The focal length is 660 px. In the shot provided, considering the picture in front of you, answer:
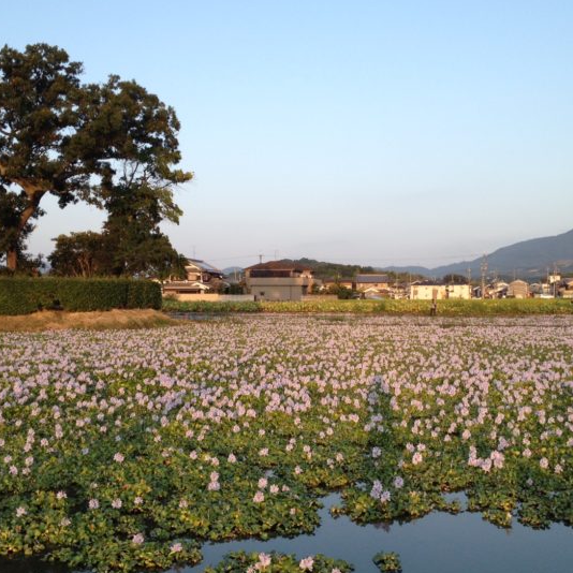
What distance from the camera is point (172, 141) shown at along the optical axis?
148 feet

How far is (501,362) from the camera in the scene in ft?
53.2

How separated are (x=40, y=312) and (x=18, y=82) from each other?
15.6 metres

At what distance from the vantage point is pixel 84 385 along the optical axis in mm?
11917

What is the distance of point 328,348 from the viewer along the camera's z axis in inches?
767

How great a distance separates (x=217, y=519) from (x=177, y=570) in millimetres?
816

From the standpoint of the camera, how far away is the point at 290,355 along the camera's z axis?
57.0ft

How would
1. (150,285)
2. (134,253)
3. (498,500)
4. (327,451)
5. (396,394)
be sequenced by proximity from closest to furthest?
(498,500)
(327,451)
(396,394)
(150,285)
(134,253)

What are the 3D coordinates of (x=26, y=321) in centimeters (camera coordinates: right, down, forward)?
(-1155, 155, 2930)

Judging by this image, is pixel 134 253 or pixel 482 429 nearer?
pixel 482 429

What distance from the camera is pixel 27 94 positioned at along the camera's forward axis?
38.8 meters

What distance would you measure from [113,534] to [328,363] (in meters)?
10.0

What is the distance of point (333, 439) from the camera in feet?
29.9

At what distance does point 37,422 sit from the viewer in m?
9.83

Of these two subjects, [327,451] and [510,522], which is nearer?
[510,522]

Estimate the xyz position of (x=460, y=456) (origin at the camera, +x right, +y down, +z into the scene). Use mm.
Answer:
(2185, 2132, 8169)

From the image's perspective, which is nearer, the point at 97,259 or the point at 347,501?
the point at 347,501

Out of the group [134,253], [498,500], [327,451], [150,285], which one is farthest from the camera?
[134,253]

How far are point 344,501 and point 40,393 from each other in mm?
6552

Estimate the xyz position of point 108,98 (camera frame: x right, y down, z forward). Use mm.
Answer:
(-10965, -11624, 40959)

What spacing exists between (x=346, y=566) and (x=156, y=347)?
15.0 m

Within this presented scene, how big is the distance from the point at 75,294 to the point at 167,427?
22837 millimetres

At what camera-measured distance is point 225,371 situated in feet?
47.5
